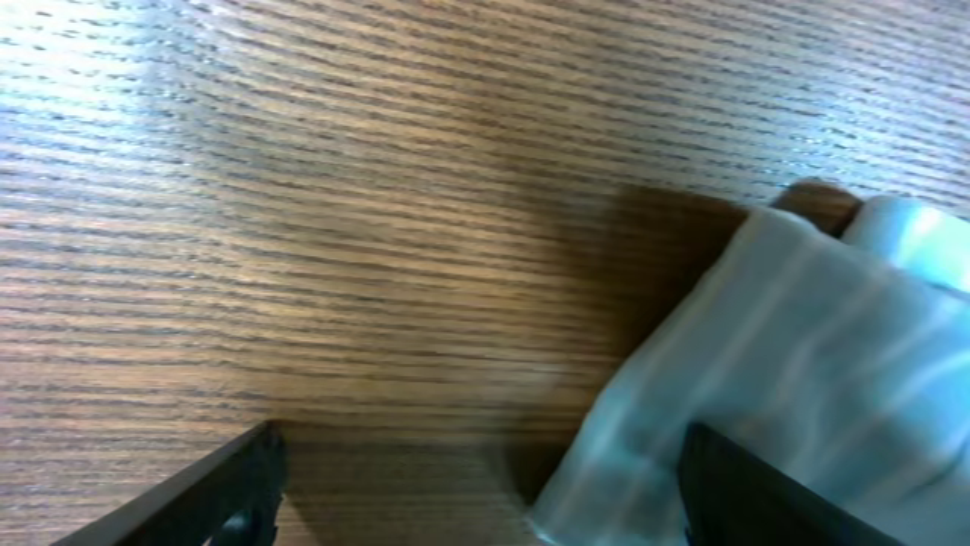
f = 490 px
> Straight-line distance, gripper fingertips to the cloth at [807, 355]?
2.5 inches.
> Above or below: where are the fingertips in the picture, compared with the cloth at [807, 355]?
Below.
